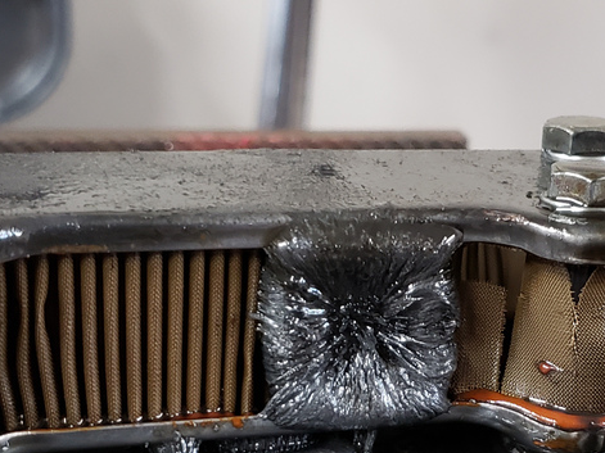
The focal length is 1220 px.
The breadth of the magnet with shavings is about 2.9 cm.
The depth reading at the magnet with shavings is 17.1 cm.
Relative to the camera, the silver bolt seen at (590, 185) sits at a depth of 16.8 cm.
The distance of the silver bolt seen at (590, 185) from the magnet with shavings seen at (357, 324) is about 3.8 cm.
